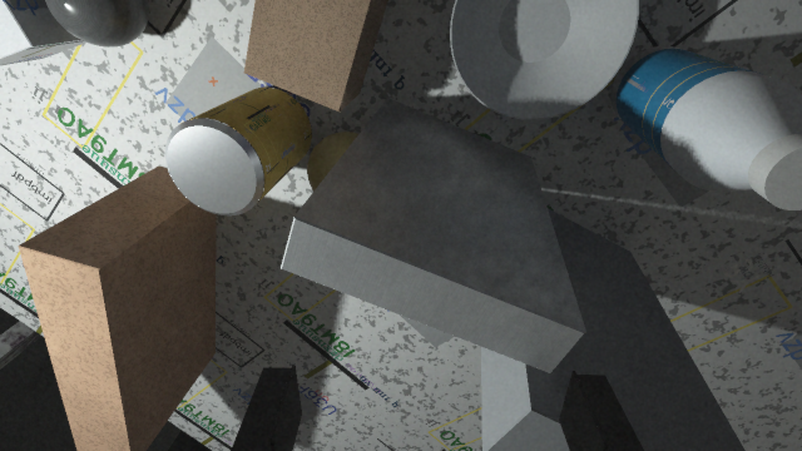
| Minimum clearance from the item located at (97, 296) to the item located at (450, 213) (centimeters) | 18 centimetres |
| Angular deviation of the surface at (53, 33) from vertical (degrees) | 0° |
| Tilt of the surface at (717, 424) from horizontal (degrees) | 90° |
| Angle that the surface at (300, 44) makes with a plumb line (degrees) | 90° |
